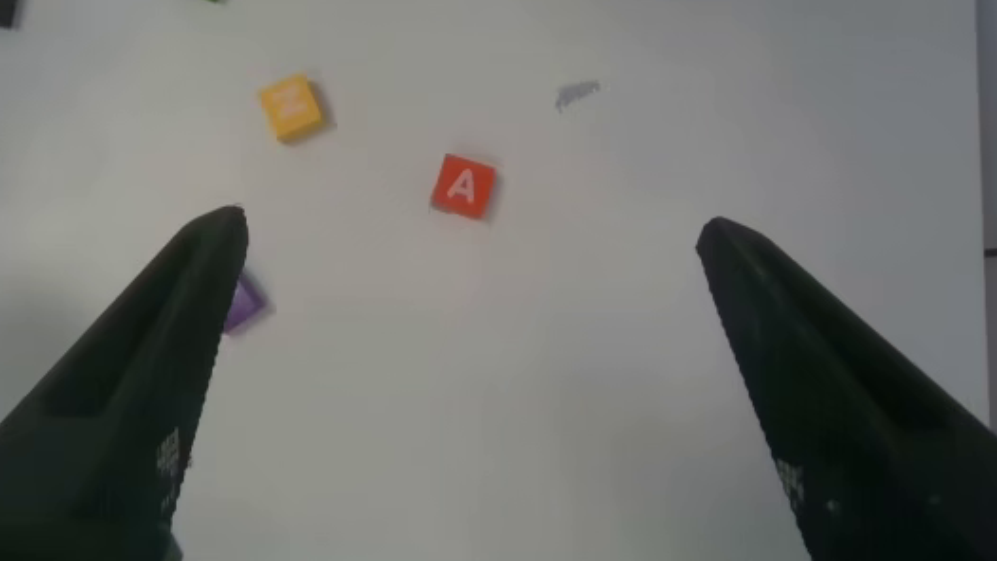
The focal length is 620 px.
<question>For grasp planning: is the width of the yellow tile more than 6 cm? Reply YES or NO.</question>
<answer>NO.</answer>
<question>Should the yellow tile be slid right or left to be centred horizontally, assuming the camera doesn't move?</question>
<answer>Right.</answer>
